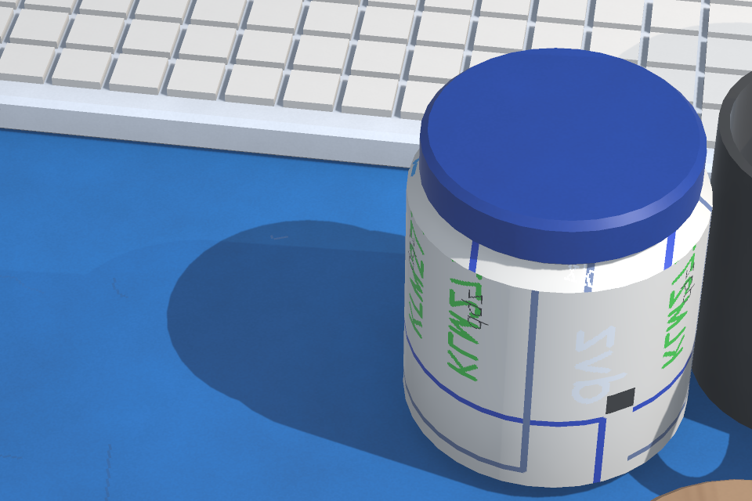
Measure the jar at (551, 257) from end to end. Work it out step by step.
Physical size ≈ 12.0 cm
Endpoints: (523, 485), (577, 49)
Size in the image = √((577 − 523)² + (485 − 49)²) = 439 px
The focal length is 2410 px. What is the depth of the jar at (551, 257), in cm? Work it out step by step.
Distance = focal length × physical size / size in the image = 2410 × 12.0 / 439 = 65.9 cm
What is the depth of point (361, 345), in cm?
71.2
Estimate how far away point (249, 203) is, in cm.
75.9
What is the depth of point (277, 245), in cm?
74.5
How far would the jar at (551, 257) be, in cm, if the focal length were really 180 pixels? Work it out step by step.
Distance = focal length × physical size / size in the image = 180 × 12.0 / 439 = 4.9 cm
